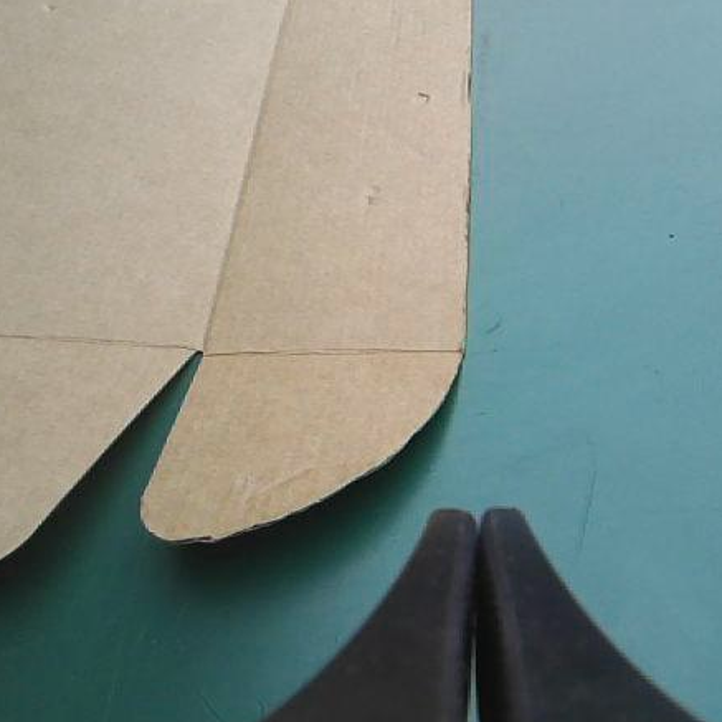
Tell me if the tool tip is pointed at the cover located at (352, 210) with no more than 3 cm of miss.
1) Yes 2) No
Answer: 2) No
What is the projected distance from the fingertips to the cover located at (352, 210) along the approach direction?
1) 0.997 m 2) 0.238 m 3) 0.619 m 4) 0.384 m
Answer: 2) 0.238 m
